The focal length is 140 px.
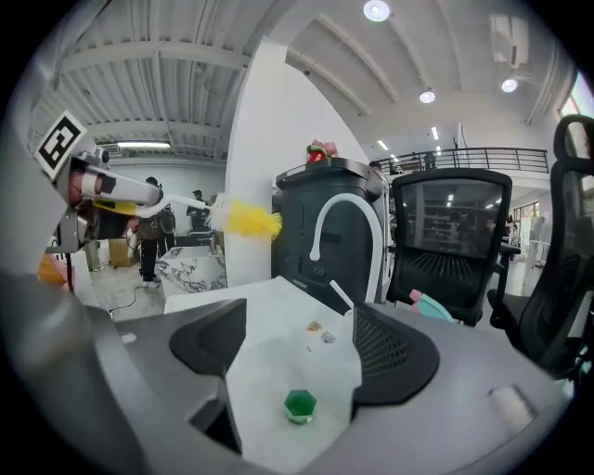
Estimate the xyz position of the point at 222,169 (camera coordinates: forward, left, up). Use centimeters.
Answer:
(333.9, 212.2, 171.6)

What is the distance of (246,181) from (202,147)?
333.5 cm

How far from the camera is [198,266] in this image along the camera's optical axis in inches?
32.12

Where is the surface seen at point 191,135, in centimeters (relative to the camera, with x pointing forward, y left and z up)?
(224.0, 237.7, 211.2)

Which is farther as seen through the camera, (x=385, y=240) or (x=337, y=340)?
(x=385, y=240)

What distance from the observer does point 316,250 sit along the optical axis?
391 millimetres

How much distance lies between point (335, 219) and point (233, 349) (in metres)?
0.53

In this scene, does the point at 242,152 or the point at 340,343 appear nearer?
the point at 340,343

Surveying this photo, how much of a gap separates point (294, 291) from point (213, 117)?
3.05 m

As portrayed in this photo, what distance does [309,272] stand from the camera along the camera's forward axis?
0.65m

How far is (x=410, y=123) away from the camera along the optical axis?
3.40 m

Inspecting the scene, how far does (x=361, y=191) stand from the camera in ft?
1.72

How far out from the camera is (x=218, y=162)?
10.385 ft

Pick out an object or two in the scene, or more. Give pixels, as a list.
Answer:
- cup [299,404]

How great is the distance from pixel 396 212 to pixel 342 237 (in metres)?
0.30

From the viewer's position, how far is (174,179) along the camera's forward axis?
2696mm

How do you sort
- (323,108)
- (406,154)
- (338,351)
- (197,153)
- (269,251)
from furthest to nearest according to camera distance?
(406,154)
(197,153)
(323,108)
(269,251)
(338,351)

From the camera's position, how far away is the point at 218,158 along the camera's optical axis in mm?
3055
